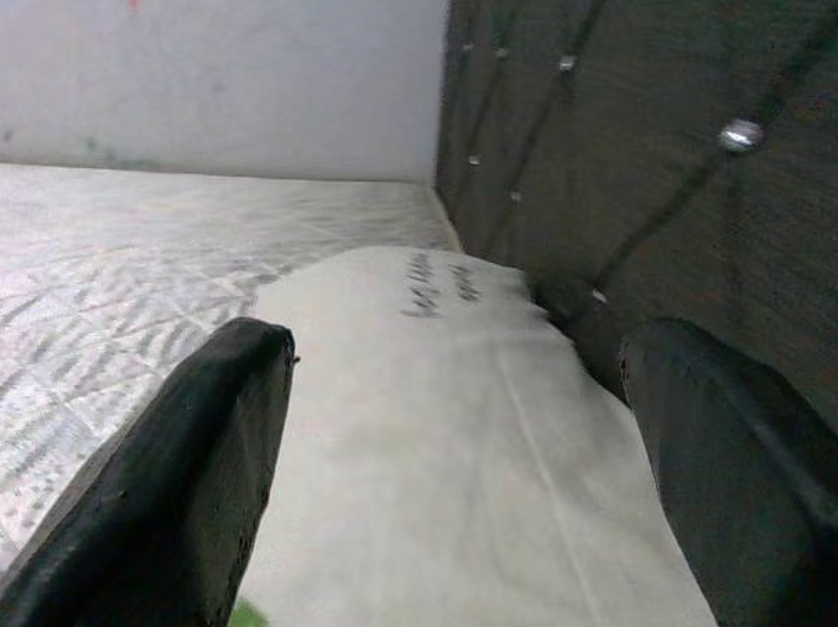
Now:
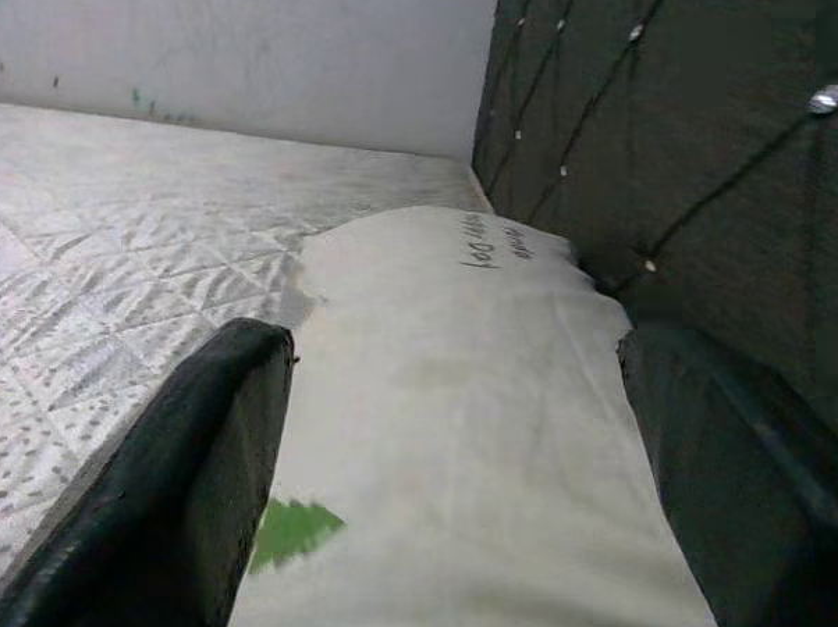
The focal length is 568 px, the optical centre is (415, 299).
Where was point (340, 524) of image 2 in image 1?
[264, 625]
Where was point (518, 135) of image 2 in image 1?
[472, 160]
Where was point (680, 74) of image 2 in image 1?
[609, 105]
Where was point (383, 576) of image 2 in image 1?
out of view
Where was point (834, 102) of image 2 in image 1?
[748, 140]
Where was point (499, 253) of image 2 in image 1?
[443, 298]
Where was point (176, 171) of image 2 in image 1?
[133, 220]
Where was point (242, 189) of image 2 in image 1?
[201, 234]
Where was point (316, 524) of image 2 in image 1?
[240, 626]
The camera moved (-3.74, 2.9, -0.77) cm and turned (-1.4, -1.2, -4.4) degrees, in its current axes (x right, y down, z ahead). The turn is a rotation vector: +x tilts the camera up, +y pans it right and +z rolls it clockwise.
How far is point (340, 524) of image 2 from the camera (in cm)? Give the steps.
Match in image 1: (264, 625)
Lens distortion: small
With the camera's turn undone = (264, 625) rotated by (1.4, 1.2, 4.4) degrees = (255, 593)
Disparity in x = 255 − 340 = -85 px
Pixels from centre = 255 − 415 = -160 px
Depth = (focal length × move right − pixels from centre × move ahead) ÷ disparity = (568 × (-3.74) − (-160) × (-0.77)) ÷ (-85) = (-2124.32 − 123.2) ÷ (-85) = -2247.52 ÷ (-85) = 26.4 cm
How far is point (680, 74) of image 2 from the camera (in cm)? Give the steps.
Match in image 1: (609, 105)
Lens distortion: small
With the camera's turn undone = (609, 105) rotated by (1.4, 1.2, 4.4) degrees = (639, 104)
Disparity in x = 639 − 680 = -41 px
Pixels from centre = 639 − 415 = 224 px
Depth = (focal length × move right − pixels from centre × move ahead) ÷ disparity = (568 × (-3.74) − 224 × (-0.77)) ÷ (-41) = (-2124.32 − (-172.48)) ÷ (-41) = -1951.84 ÷ (-41) = 47.6 cm
